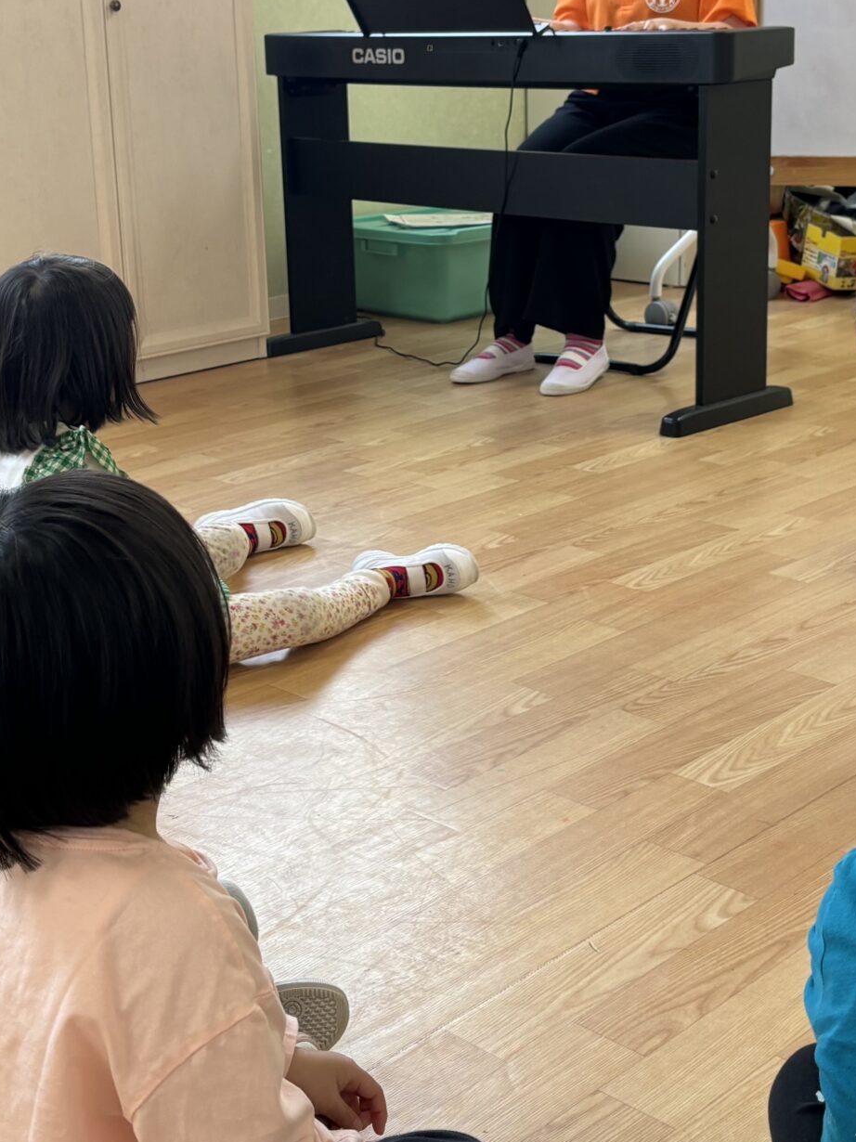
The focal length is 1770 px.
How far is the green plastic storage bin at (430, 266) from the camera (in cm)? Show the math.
Endpoints: (354, 266), (488, 266)
Actual size ≈ 34.7 cm
Size in pixels = 488 - 354 = 134 px
Distance = focal length * actual size / size in pixels = 1770 * 34.7 / 134 = 458.4 cm
